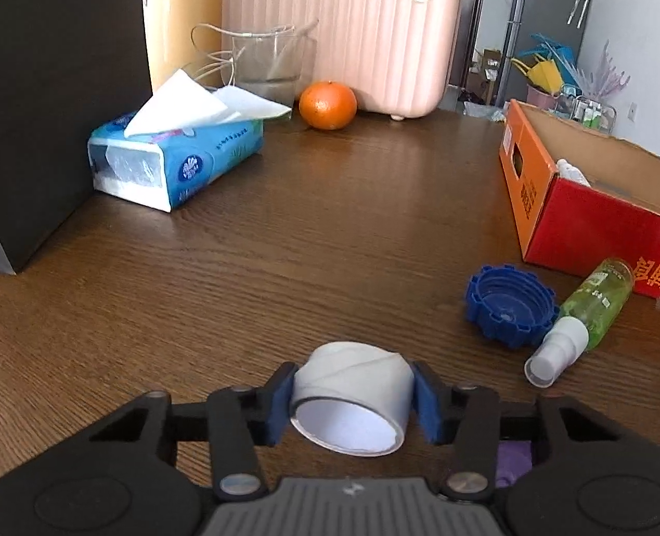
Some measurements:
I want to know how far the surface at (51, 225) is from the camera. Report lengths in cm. 24.6 centimetres.
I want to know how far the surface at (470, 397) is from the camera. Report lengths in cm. 9.3 centimetres.
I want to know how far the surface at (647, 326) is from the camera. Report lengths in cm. 20.7 centimetres.
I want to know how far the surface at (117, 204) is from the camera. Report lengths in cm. 28.4 centimetres.
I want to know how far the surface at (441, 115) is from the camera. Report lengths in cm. 51.4 centimetres.
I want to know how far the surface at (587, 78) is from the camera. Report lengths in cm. 192.4 centimetres.
